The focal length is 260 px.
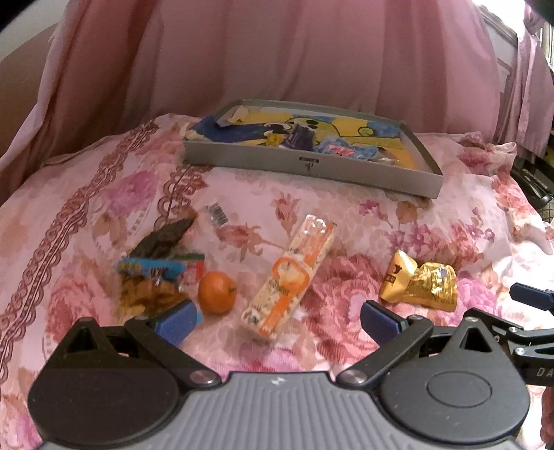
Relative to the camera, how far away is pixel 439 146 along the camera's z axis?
389 mm

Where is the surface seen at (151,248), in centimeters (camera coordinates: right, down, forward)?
(-12.4, 0.9, 22.8)

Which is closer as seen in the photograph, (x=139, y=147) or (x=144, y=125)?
(x=139, y=147)

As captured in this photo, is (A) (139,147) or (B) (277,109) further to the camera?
(B) (277,109)

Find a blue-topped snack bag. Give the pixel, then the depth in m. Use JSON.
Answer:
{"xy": [152, 284], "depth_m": 0.196}

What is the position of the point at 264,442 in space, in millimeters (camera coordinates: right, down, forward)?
(-3, 40, 39)

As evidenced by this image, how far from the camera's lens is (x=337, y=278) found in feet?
0.840

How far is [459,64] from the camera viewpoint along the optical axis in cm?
34.3

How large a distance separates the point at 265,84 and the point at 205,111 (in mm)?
155

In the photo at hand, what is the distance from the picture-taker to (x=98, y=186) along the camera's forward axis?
0.993 ft

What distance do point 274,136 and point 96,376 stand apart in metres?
0.379

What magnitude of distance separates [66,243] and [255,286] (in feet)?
0.758

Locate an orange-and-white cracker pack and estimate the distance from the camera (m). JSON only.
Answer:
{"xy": [290, 277], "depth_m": 0.211}

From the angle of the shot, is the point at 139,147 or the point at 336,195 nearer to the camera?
the point at 336,195

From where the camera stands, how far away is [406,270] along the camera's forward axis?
255 mm

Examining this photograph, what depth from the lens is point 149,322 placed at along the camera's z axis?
89mm

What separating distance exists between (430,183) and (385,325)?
25.7cm

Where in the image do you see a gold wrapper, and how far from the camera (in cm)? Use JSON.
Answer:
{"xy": [419, 282], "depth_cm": 25.1}

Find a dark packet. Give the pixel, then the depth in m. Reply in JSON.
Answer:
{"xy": [164, 237], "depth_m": 0.236}

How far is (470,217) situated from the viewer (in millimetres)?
312

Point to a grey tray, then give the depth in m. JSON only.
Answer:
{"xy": [312, 166], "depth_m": 0.298}

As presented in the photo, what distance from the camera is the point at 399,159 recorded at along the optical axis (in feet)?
1.240
